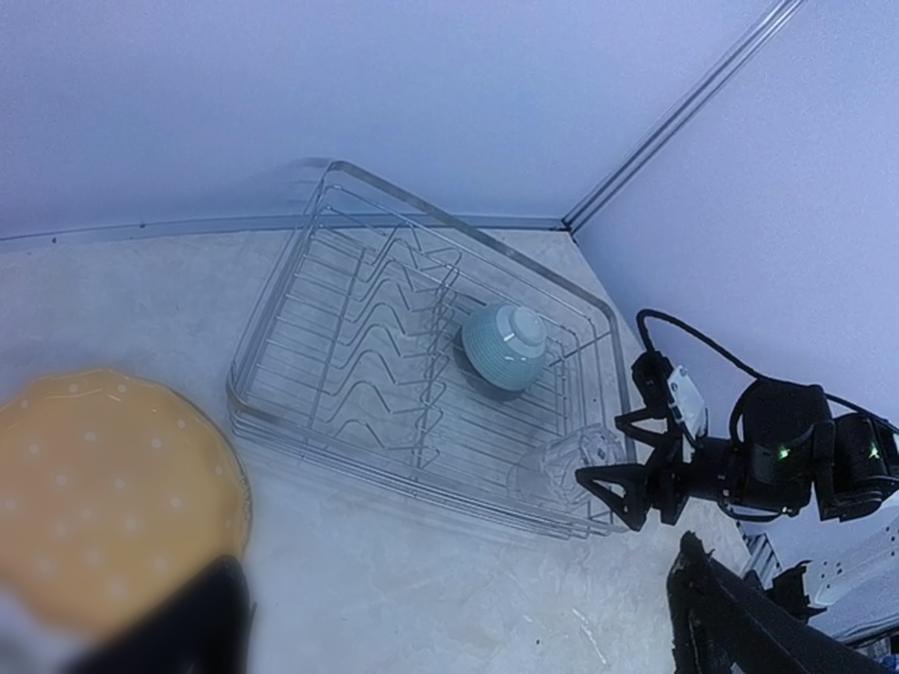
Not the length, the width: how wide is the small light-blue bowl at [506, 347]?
9.3 cm

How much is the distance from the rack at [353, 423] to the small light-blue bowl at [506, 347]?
18.6 cm

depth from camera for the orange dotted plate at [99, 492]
26.0 cm

